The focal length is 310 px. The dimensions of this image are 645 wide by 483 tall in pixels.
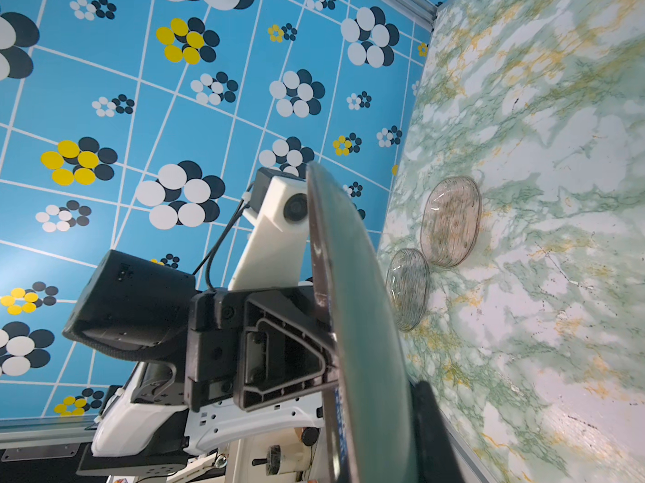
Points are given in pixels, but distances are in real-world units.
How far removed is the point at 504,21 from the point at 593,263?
408mm

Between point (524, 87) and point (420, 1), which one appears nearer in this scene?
point (524, 87)

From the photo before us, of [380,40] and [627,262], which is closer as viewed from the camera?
[627,262]

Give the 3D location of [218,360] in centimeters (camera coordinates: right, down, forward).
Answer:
(-6.0, 6.8, 21.3)

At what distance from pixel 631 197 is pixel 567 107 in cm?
13.8

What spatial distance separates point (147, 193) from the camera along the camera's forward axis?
2.268 ft

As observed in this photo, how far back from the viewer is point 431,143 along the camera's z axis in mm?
588

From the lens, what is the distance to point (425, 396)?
8.3 cm

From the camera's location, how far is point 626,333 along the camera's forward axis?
0.227 meters

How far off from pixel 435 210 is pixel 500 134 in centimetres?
17.0

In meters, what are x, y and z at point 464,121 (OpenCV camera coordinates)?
(0.254, -0.203, 0.497)

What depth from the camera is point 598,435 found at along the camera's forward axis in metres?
0.240

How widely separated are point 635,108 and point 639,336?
210 millimetres

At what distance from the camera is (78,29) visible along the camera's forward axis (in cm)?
61.5

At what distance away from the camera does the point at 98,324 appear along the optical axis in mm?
243

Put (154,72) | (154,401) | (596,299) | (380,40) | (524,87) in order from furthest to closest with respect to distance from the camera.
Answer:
(380,40) > (154,72) > (524,87) > (154,401) > (596,299)

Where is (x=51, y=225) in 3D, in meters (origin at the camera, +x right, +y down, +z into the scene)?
(-0.464, -0.030, 0.674)

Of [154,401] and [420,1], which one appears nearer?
[154,401]

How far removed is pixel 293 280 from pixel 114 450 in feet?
1.165

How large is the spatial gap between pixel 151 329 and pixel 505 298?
37.0 centimetres

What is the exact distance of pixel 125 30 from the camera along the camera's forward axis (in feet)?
2.053

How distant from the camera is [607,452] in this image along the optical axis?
9.13 inches

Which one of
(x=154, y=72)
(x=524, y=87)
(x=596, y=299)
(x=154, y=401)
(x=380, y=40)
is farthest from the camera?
(x=380, y=40)
